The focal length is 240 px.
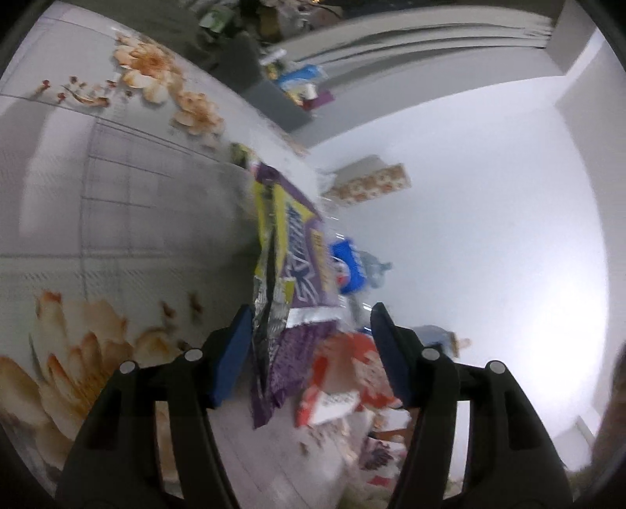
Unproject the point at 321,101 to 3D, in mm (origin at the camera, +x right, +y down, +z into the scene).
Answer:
(39, -785, 1100)

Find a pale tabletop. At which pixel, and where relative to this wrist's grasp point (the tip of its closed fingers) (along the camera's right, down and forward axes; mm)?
[129,204], offset (-123, -65, -8)

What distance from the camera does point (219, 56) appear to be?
74.2 centimetres

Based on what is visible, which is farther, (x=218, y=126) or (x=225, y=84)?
(x=225, y=84)

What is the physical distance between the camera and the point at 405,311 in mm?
1719

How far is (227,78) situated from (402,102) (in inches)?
37.40

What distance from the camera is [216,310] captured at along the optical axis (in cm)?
17.2

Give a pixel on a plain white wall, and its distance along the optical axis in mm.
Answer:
(490, 187), 1411 mm

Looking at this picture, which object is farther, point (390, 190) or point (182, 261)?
point (390, 190)

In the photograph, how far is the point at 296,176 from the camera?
421 millimetres

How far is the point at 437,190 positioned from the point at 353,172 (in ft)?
2.145

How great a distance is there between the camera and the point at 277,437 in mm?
168

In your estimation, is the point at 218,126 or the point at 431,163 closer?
the point at 218,126

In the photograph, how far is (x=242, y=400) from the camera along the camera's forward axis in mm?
157

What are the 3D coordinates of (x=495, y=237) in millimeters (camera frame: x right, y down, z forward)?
(1343, -91, 1416)

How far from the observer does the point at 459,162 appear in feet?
4.910

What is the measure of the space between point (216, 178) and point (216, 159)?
24 millimetres

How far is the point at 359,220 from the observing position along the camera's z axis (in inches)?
70.59
